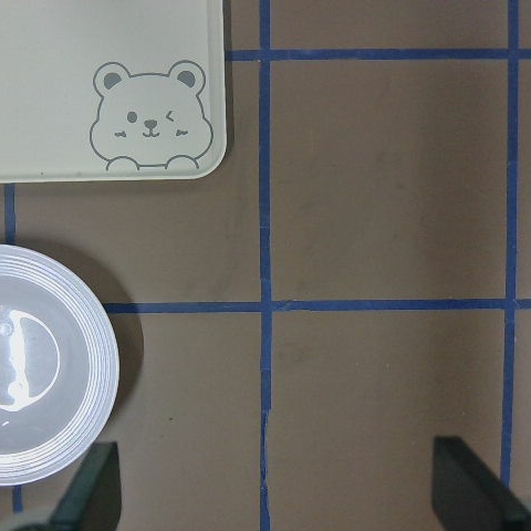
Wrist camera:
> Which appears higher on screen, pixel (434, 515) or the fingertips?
The fingertips.
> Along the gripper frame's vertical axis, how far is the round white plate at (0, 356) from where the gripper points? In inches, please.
Down 2.6 in.
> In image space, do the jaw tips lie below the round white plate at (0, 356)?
Yes.
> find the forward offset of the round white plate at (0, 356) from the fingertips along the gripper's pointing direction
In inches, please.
~12.8 in.
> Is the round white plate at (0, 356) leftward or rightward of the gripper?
Left.
